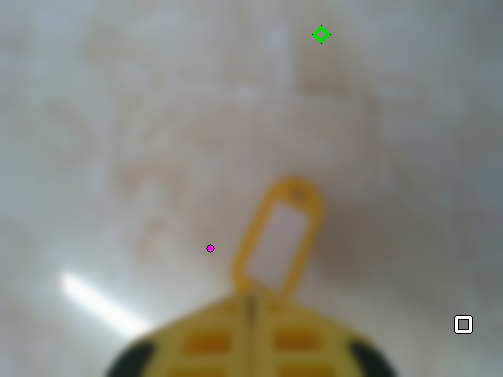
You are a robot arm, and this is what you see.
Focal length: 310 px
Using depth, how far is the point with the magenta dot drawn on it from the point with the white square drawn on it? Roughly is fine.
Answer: 104 mm.
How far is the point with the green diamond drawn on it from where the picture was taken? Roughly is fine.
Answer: 115 mm.
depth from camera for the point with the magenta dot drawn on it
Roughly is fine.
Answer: 122 mm.
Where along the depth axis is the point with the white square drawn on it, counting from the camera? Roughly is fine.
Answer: 121 mm.
